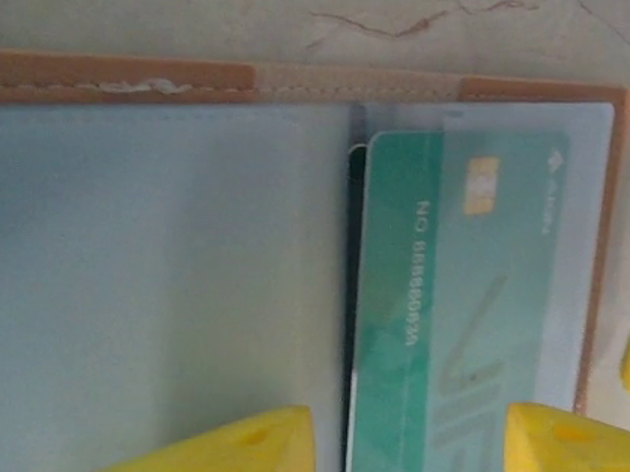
> Would moving the gripper 1.2 cm in its pointing direction leave it still before the teal-green credit card?
yep
